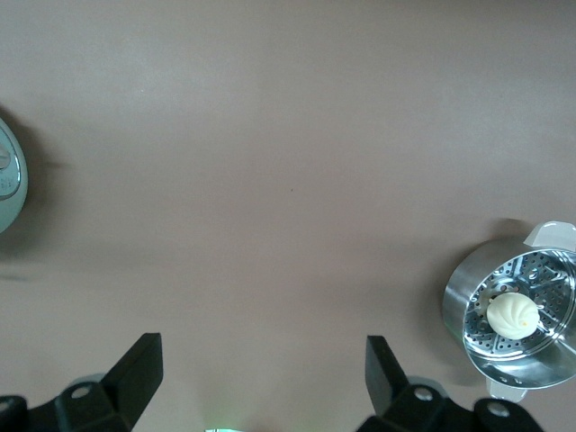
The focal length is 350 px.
The spot at pixel [221, 187] is at a depth of 567 millimeters.
The spot at pixel [120, 276] appears at a camera distance of 598 millimeters.
In camera coordinates, the spot at pixel [508, 133] has a depth of 551 millimeters.
